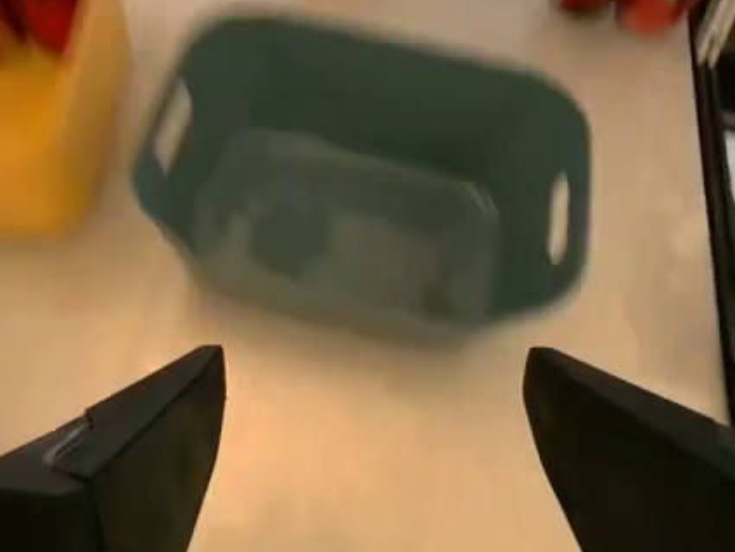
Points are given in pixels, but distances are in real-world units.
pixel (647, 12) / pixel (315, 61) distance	37.8 cm
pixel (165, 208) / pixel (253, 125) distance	12.9 cm
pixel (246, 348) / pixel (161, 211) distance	11.3 cm
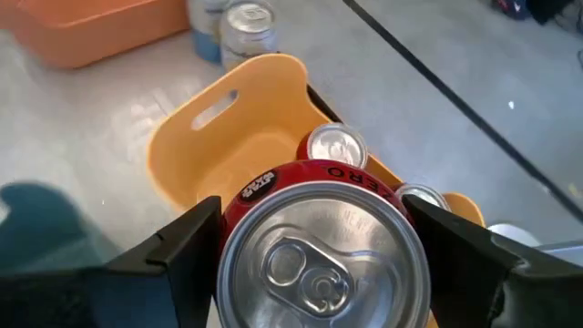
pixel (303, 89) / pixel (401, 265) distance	26.5 cm
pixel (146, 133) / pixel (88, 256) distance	15.6 cm
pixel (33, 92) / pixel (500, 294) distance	50.9 cm
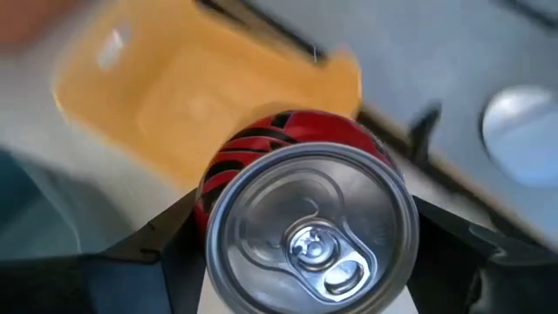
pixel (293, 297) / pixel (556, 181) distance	41.9 cm
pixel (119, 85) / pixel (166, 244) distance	32.3 cm
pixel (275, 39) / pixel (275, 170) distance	39.1 cm
